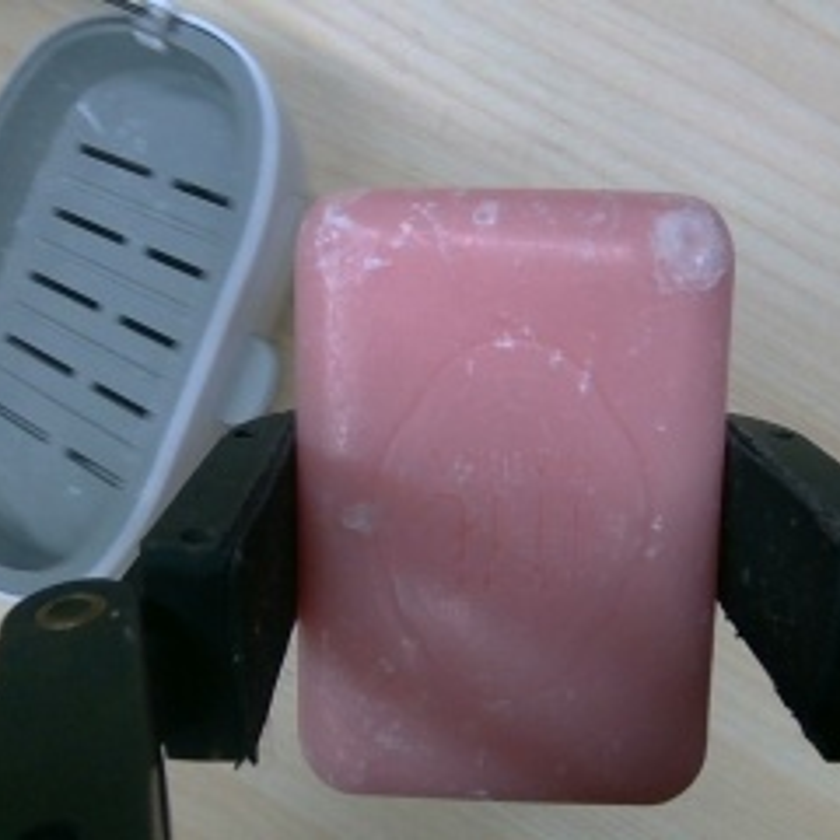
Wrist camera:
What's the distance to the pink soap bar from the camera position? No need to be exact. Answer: 0.08 m
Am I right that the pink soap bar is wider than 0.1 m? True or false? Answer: false
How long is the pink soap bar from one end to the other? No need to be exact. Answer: 0.07 m
